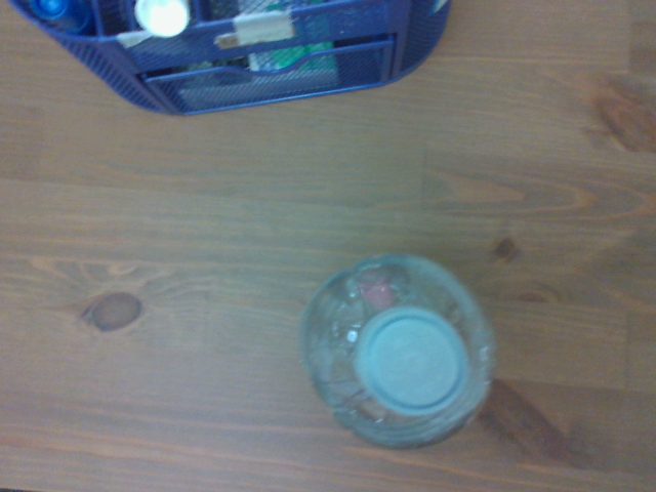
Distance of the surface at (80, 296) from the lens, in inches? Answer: 14 inches.
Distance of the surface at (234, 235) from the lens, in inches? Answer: 14 inches.
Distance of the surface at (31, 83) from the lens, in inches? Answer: 15 inches.
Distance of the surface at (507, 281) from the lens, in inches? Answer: 14 inches.
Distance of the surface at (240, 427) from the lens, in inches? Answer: 14 inches.
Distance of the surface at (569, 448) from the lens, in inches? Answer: 14 inches.
